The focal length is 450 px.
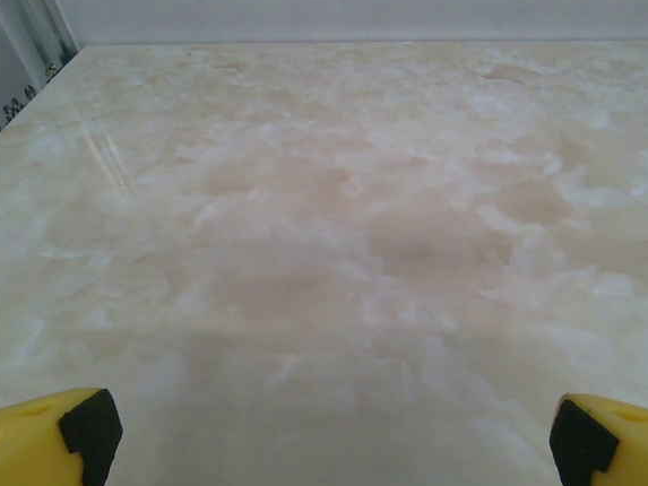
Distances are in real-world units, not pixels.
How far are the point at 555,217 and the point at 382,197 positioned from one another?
9.2 cm

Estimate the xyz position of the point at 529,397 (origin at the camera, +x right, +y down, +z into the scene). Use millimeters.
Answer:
(79, 59, 167)

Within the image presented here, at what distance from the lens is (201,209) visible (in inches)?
9.91

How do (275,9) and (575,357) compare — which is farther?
(275,9)

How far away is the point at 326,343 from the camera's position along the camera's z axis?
18.9cm

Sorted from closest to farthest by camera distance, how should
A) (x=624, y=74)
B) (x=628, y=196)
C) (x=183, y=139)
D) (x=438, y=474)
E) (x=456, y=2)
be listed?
(x=438, y=474) < (x=628, y=196) < (x=183, y=139) < (x=624, y=74) < (x=456, y=2)

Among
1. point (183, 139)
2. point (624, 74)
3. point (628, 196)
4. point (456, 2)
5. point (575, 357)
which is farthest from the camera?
point (456, 2)

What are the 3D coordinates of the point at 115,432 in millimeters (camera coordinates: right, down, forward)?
(-45, 41, 95)

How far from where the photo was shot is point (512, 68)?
0.34m

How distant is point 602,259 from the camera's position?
0.691 ft

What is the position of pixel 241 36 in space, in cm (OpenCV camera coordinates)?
(-7.6, -19.1, 41.4)

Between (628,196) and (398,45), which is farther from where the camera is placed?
(398,45)

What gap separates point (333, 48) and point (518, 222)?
0.780 feet

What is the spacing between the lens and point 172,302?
20.8 cm

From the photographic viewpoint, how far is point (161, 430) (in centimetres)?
16.7

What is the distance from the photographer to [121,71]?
0.38 m

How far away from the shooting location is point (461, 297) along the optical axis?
20.1cm

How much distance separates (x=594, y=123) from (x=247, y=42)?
0.989ft

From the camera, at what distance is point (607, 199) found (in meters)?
0.24

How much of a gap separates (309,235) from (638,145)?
0.21m

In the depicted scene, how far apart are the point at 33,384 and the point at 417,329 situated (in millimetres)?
163

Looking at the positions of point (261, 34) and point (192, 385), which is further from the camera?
point (261, 34)

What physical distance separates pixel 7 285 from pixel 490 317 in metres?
0.23
